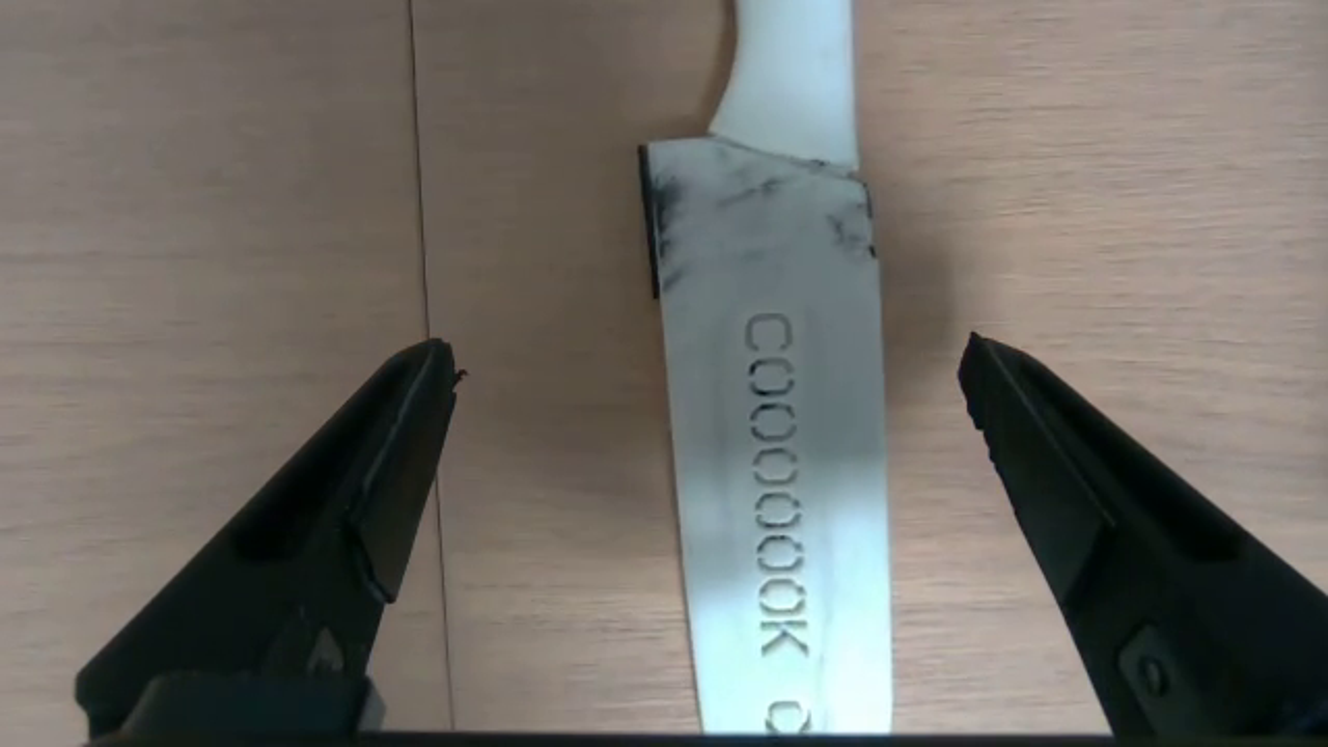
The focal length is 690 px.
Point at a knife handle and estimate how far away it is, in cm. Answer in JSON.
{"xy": [785, 104], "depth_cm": 14.4}
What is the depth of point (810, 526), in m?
0.15
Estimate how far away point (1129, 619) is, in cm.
7.8
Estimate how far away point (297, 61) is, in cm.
14.9
